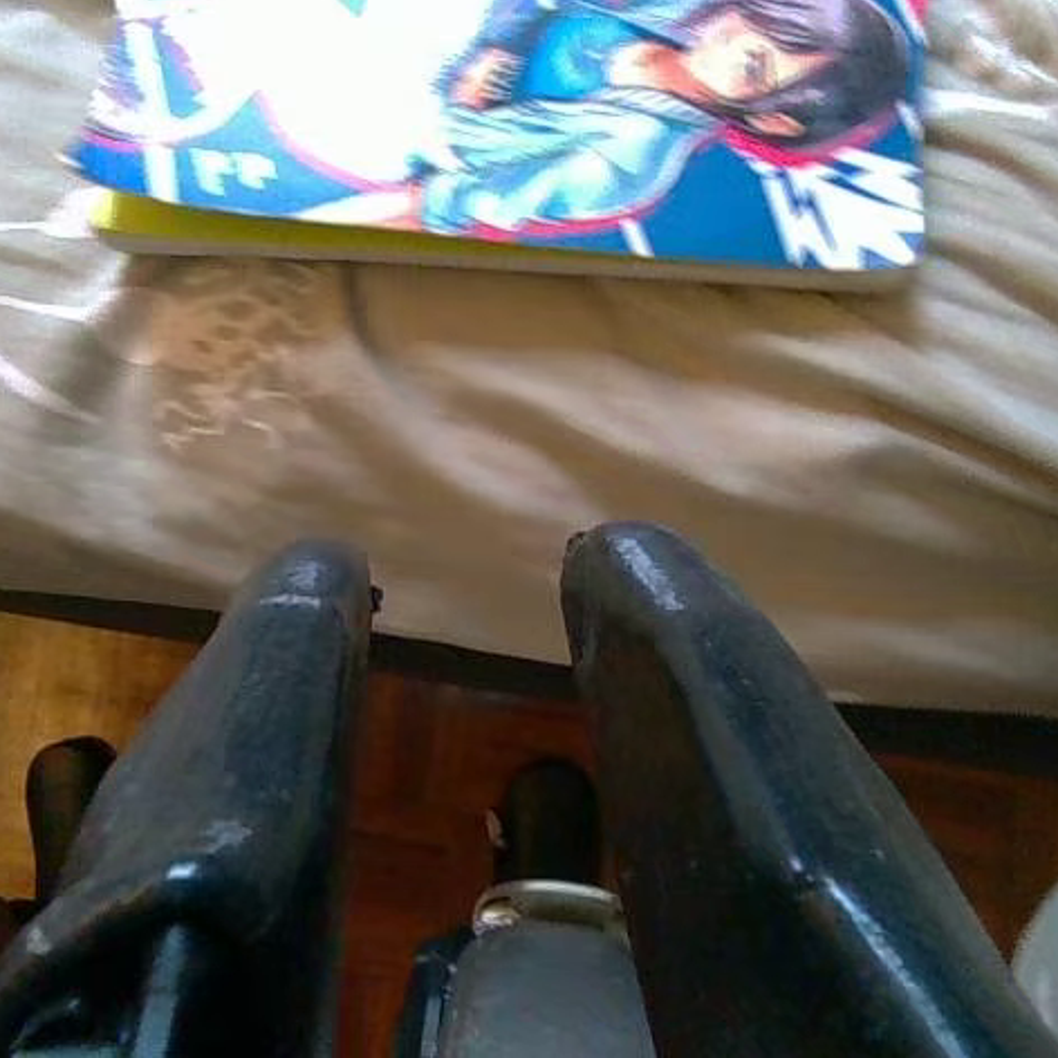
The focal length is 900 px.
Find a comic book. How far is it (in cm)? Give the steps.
Position in the image: (651, 128)
Opposite edges: (81, 134), (920, 134)
Size in the image = 920 - 81 = 839 px
Real size ≈ 21.8 cm
Distance = focal length · real size / size in the image = 900 · 21.8 / 839 = 23.4 cm
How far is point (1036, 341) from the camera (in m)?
0.212
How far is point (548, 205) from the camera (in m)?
0.225
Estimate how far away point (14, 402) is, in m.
0.262
